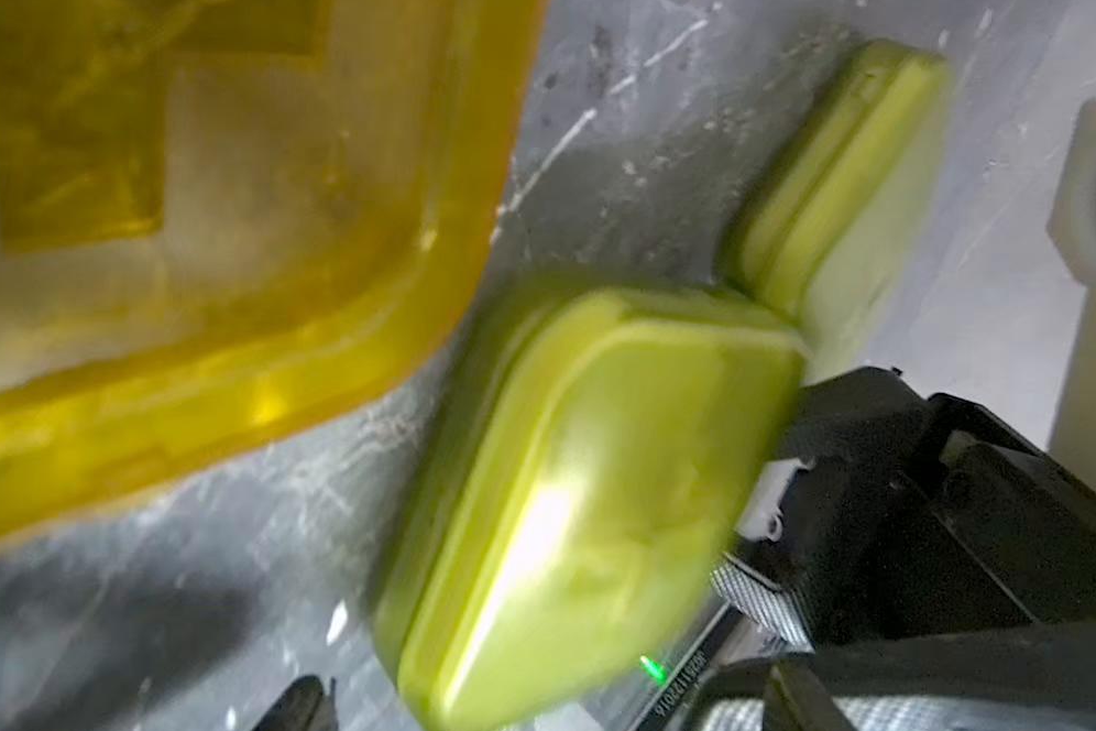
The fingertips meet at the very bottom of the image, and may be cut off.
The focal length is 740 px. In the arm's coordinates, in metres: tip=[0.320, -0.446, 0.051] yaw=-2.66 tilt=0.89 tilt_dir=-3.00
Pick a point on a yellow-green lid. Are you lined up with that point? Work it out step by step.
Yellow-green lid: at (621, 399)
Spot straight below the gripper: (455, 631)
Error right in the picture: about 0.031 m
Error up in the picture: about 0.022 m
Picture right, in the arm's axes = (cos(yaw), sin(yaw)) = (cos(-2.66), sin(-2.66)) = (-0.886, -0.463)
Picture up, in the arm's axes = (-sin(yaw), cos(yaw)) = (0.463, -0.886)
Move = error right * picture right + error up * picture up = 0.031 * (-0.886, -0.463) + 0.022 * (0.463, -0.886) = (-0.017, -0.034) m
Target = tip + move = (0.320, -0.446) + (-0.017, -0.034) = (0.303, -0.480) m
Length of the move = sqrt((-0.017)^2 + (-0.034)^2) = 0.038 m
Lined up (within 0.02 m)? 0.038 >= 0.02, so no
